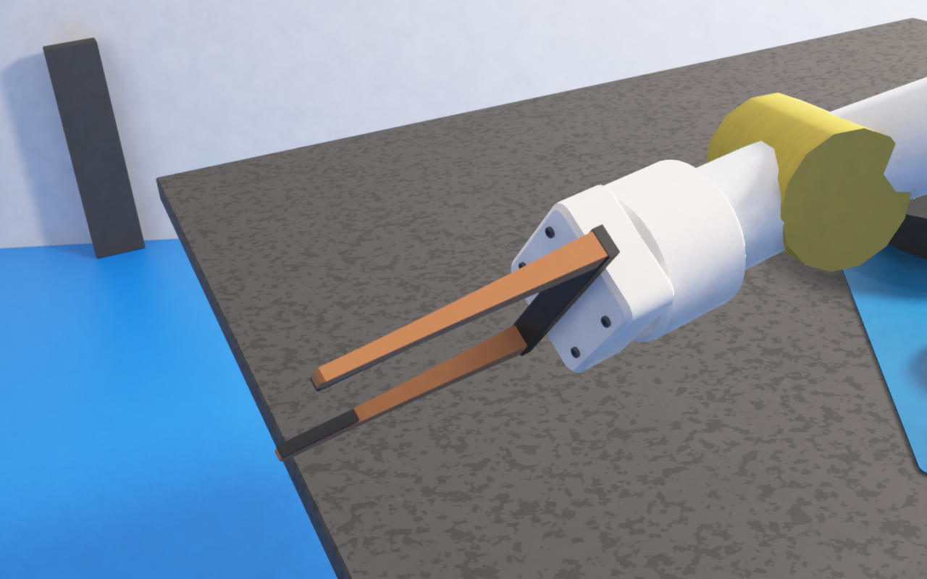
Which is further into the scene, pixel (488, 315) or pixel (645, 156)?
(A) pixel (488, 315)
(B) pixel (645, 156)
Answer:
(B) pixel (645, 156)
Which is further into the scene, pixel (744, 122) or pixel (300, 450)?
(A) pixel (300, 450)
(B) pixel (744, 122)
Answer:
(B) pixel (744, 122)
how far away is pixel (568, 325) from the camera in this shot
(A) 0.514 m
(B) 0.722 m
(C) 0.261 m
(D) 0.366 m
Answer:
(A) 0.514 m
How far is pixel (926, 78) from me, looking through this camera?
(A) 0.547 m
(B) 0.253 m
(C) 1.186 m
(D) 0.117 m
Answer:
(A) 0.547 m
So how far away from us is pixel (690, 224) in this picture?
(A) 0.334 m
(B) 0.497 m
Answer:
(B) 0.497 m
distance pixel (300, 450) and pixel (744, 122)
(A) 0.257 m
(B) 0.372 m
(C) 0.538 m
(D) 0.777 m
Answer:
(A) 0.257 m
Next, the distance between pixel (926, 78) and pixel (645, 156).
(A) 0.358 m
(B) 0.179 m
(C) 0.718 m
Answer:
(C) 0.718 m
